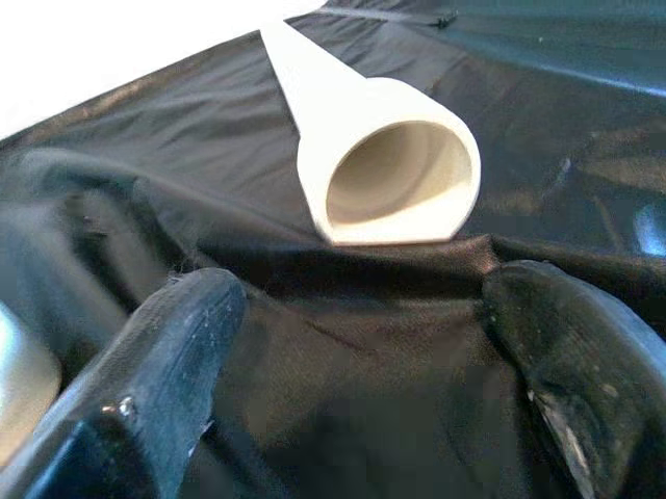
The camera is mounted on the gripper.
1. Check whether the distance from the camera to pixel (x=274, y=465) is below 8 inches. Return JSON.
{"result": true}
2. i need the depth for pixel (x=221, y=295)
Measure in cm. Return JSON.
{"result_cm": 8.6}
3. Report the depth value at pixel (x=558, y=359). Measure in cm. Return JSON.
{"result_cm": 7.7}
